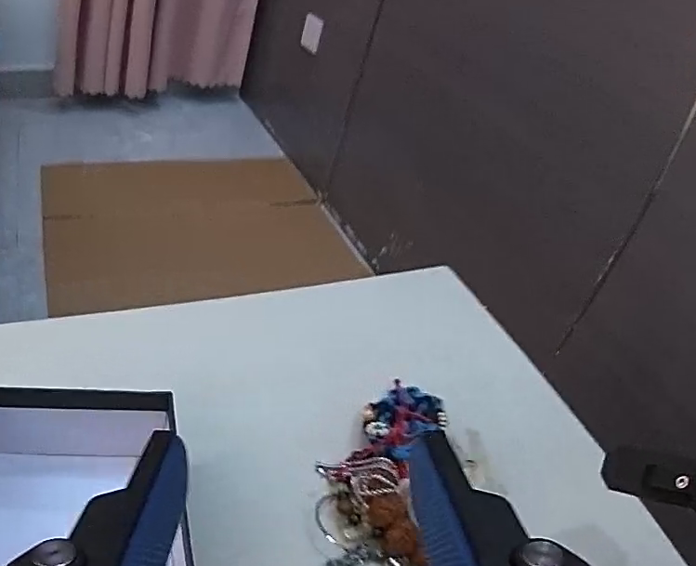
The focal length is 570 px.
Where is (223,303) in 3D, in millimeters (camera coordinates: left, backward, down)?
(92, -418, 15)

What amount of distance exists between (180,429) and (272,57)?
1.490 meters

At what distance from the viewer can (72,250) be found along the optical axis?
1059 millimetres

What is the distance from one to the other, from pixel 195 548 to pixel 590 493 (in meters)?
0.267

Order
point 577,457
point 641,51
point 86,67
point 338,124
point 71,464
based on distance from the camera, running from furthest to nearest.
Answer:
point 86,67
point 338,124
point 641,51
point 577,457
point 71,464

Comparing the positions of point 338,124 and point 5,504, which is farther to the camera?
point 338,124

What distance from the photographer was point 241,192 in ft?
4.514

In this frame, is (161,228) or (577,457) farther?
(161,228)

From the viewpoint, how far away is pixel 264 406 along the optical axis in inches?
13.94

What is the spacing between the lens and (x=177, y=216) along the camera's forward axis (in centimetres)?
123.9

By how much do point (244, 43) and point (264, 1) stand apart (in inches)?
5.83

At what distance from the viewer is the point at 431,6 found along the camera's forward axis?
3.290 feet

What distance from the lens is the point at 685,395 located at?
647 mm

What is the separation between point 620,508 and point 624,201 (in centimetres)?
48.7

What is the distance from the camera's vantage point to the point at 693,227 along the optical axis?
0.628 meters

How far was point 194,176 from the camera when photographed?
4.556 ft

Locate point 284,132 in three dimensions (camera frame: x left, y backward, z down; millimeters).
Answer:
(174, -1580, -427)

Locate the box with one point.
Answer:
(68, 506)
